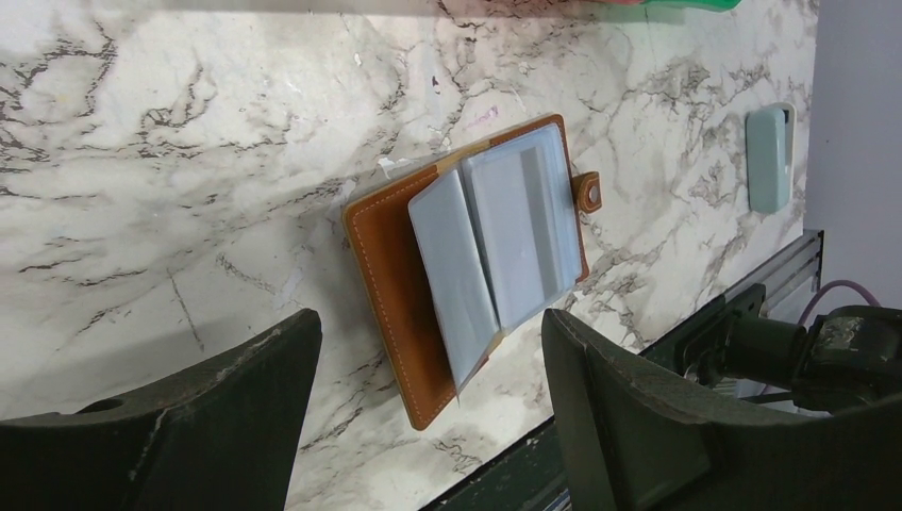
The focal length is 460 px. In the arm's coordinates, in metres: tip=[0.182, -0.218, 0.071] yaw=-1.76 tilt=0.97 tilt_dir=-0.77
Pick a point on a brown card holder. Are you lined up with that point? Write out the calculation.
Brown card holder: at (377, 217)
Spot straight below the gripper: (371, 300)
Error right in the picture ≈ 0.001 m
Error up in the picture ≈ 0.032 m
Picture right, in the arm's axes = (cos(yaw), sin(yaw)) = (cos(-1.76), sin(-1.76)) = (-0.188, -0.982)
Picture up, in the arm's axes = (-sin(yaw), cos(yaw)) = (0.982, -0.188)
Move = error right · picture right + error up · picture up = 0.001 · (-0.188, -0.982) + 0.032 · (0.982, -0.188) = (0.031, -0.007) m
Goal = tip + move = (0.182, -0.218) + (0.031, -0.007) = (0.213, -0.225) m
Distance to move = √(0.031² + (-0.007)²) = 0.032 m
Lined up (within 0.02 m)? 0.032 ≥ 0.02, so no
